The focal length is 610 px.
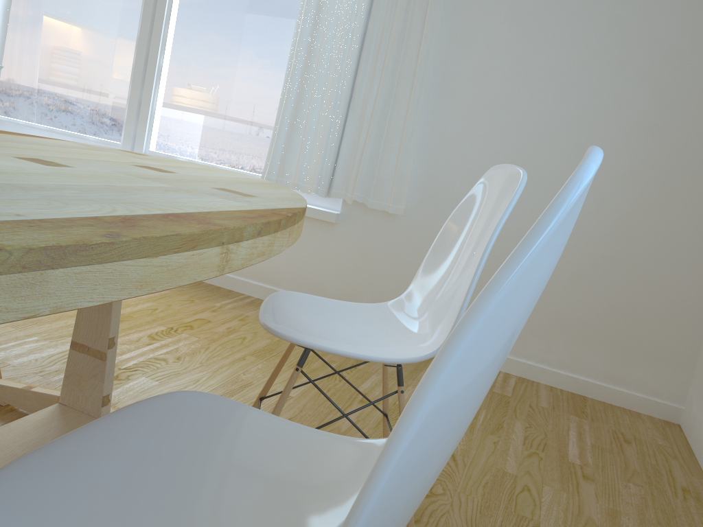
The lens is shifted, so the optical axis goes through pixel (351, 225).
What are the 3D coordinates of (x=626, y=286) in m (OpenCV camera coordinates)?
(1.20, 0.27, 2.65)

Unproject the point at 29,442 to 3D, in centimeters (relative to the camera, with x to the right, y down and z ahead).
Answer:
(-71, 48, 134)

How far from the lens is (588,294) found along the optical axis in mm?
2701

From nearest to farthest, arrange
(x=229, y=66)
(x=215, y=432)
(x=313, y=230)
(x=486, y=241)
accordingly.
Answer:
(x=215, y=432), (x=486, y=241), (x=313, y=230), (x=229, y=66)

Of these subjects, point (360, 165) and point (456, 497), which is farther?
point (360, 165)

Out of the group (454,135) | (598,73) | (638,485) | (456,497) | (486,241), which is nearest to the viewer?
(486,241)

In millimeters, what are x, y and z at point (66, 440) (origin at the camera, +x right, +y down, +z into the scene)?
(-326, 246, 696)

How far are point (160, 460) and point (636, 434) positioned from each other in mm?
2204

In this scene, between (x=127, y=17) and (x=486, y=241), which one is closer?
(x=486, y=241)

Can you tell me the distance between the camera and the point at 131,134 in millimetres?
3546

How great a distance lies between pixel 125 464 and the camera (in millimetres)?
696

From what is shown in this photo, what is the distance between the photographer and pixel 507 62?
9.08 ft

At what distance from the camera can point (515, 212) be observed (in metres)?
2.79

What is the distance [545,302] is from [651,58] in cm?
114

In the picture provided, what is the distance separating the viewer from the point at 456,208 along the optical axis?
60.4 inches

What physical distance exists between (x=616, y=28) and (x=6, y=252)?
2696 millimetres

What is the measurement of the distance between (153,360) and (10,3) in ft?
9.07

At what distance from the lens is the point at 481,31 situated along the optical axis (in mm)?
2802

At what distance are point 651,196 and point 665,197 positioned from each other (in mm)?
53

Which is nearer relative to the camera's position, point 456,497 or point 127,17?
point 456,497

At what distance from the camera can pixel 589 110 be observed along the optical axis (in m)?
2.66

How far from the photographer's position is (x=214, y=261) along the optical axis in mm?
790

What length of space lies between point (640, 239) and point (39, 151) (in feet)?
7.66
